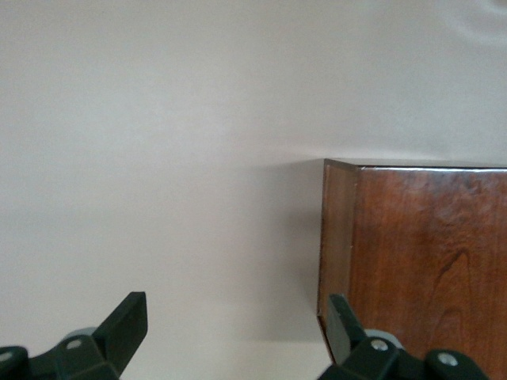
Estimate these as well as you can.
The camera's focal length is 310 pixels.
The gap from the gripper tips to the reddish-brown wooden box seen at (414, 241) is around 14 in.
